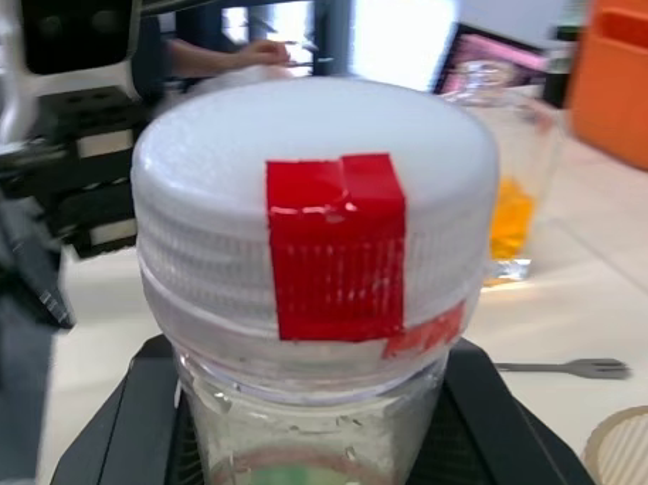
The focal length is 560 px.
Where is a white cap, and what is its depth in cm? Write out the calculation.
Location: (278, 299)
Opposite edges: (139, 230), (487, 230)
Apparent size = 487 - 139 = 348 px
Actual size: about 3.6 cm
Depth = focal length * actual size / apparent size = 560 * 3.6 / 348 = 5.8 cm
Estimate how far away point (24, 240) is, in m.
0.172
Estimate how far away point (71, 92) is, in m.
0.198
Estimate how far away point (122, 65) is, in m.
0.199
